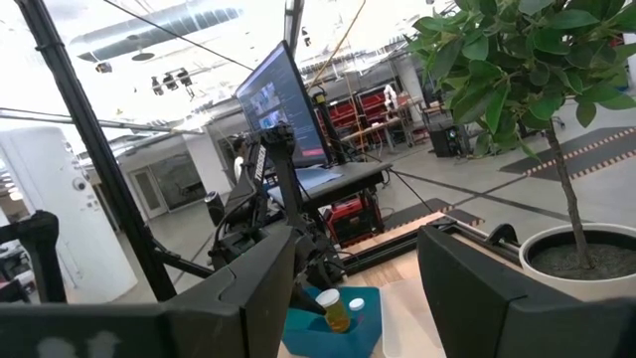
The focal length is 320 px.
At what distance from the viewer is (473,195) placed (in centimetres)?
364.4

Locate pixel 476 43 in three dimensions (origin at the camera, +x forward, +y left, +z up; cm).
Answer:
(29.2, -14.1, 12.7)

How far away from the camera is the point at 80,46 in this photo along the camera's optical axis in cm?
344.1

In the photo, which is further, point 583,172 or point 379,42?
point 379,42

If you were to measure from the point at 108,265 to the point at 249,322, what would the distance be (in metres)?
5.04

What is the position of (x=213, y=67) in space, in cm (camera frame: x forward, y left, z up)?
(473.1, 161.2, 170.1)

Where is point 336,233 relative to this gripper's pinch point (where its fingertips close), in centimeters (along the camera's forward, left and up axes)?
(325.8, -13.9, -51.4)

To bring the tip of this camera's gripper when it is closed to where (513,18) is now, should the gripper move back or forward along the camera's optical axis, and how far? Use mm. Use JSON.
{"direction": "forward", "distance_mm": 169}

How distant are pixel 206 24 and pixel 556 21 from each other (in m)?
4.07

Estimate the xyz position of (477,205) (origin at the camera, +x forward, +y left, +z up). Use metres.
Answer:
(3.334, -1.619, -0.241)

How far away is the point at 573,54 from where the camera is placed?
272mm

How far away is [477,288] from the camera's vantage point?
2.55 inches

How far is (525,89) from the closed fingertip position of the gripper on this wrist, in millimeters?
286

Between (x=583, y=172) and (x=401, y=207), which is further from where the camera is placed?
(x=401, y=207)

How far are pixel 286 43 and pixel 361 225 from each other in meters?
2.50

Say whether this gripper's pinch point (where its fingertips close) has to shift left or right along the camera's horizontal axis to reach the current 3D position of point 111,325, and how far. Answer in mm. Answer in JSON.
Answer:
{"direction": "left", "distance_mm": 35}

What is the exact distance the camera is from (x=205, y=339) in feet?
0.16

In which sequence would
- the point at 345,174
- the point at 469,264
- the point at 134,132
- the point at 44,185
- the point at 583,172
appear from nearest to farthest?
the point at 469,264
the point at 345,174
the point at 583,172
the point at 44,185
the point at 134,132

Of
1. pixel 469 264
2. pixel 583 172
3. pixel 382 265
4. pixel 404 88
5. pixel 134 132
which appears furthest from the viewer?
pixel 404 88

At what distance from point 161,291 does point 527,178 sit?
3903 millimetres

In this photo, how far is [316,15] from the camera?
4796mm

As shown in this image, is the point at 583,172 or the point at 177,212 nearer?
the point at 583,172

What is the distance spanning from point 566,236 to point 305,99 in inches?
33.74

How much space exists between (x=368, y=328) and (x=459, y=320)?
0.50 m

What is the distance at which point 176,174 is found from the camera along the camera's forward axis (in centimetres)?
508.4

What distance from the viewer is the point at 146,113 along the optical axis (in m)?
4.72

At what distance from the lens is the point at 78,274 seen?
12.530 ft
